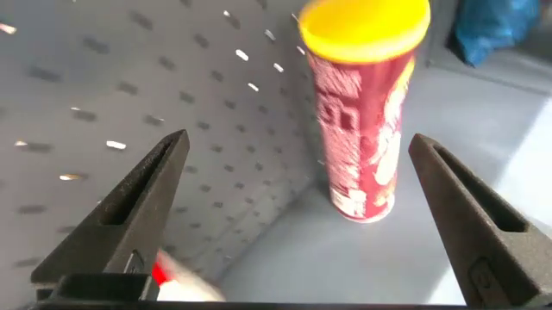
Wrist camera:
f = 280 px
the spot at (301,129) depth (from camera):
27.1cm
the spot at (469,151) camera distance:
32.3cm
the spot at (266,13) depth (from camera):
17.7cm
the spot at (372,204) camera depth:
27.0cm
